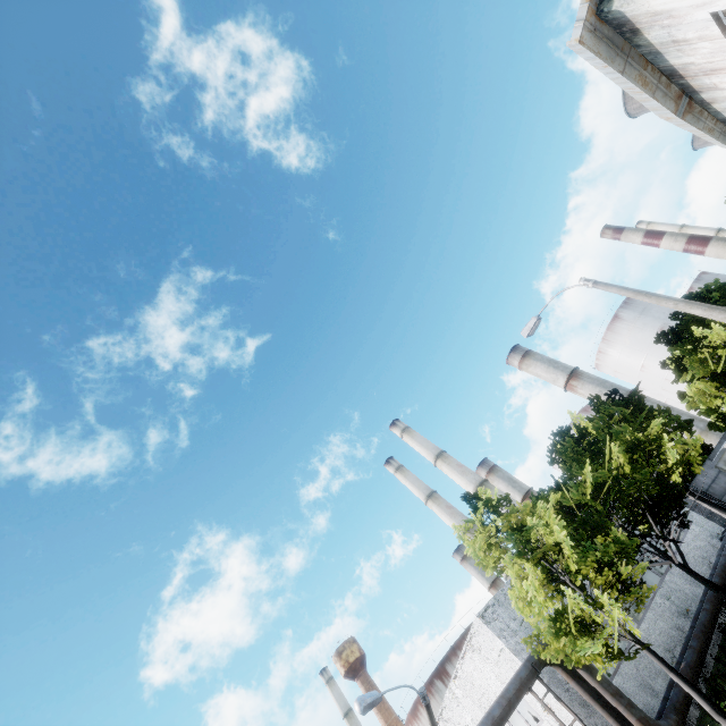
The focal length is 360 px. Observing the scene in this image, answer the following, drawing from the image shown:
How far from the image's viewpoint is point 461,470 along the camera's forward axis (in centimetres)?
4331

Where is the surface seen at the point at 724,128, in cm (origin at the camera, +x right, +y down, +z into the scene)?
(1809, -1173, 1817)

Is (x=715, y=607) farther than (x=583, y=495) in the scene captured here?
Yes

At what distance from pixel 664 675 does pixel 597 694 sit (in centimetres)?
468

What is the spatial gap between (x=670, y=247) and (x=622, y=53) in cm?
8776

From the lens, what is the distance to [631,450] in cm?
1716

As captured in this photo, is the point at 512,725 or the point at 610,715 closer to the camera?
the point at 610,715

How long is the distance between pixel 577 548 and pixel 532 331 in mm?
8526

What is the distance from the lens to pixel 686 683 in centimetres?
1087

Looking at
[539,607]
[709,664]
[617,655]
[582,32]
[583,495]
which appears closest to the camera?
[582,32]

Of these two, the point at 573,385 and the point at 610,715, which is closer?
the point at 610,715

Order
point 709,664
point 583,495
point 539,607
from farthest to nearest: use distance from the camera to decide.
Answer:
point 709,664, point 583,495, point 539,607

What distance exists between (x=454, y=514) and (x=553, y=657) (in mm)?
34216

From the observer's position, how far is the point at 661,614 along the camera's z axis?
18.7m

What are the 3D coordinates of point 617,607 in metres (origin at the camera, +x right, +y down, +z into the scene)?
(8.14, 7.81, 11.60)

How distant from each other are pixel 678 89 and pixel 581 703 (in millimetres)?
24451

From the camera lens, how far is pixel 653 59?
10.8 meters

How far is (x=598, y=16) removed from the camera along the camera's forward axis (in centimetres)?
856

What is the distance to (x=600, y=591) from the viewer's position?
12.9m

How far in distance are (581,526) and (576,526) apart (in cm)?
72

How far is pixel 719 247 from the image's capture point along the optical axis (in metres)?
69.1

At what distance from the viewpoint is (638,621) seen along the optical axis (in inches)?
780

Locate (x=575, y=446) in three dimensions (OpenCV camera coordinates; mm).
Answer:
(10602, 4156, 18094)
